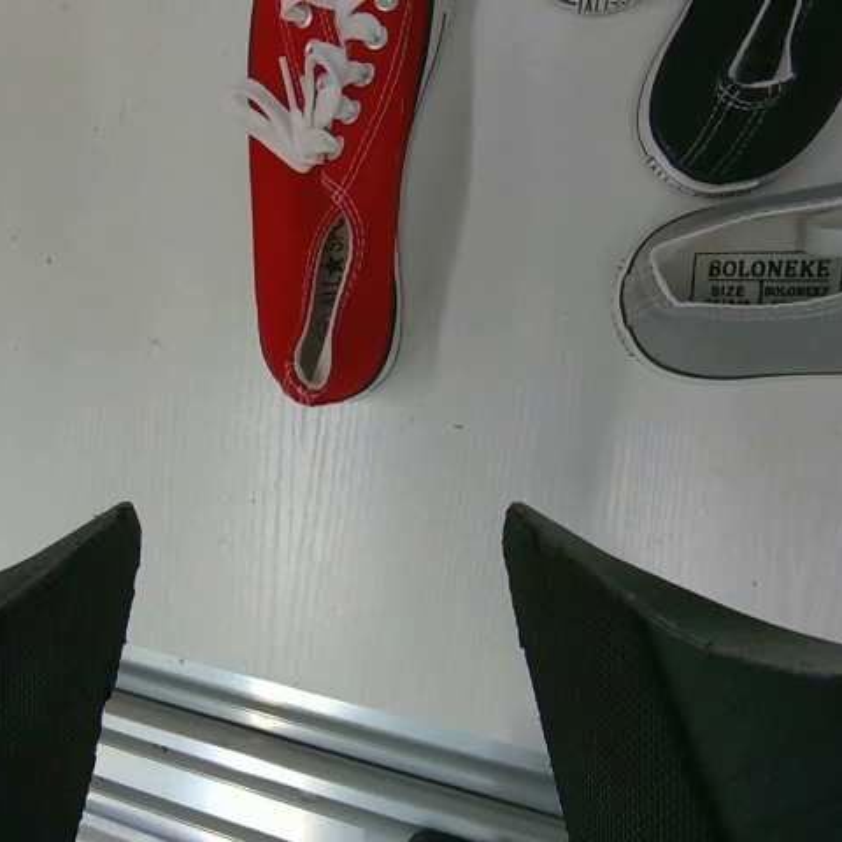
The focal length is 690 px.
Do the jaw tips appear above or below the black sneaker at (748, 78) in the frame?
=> The jaw tips appear below the black sneaker at (748, 78) in the frame.
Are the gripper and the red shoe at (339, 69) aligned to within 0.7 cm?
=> no
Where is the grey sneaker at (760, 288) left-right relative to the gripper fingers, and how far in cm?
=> Centering the tool tip on the grey sneaker at (760, 288) calls for a sideways translation of 16.6 cm to the right.
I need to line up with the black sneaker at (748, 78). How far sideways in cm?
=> The TCP must translate sideways to align with the black sneaker at (748, 78), by 13.0 cm to the right.
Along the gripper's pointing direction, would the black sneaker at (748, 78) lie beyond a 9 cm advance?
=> yes
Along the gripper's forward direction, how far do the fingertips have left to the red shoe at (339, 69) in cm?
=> The red shoe at (339, 69) lies ahead of the gripper tips, along the gripper axis, by 19.3 cm.
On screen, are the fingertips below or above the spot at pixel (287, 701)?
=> The fingertips appear above the spot at pixel (287, 701) in the image.
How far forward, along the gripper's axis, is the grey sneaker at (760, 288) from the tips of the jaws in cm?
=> For the fingertips to be even with the grey sneaker at (760, 288), the arm must advance 12.2 cm.
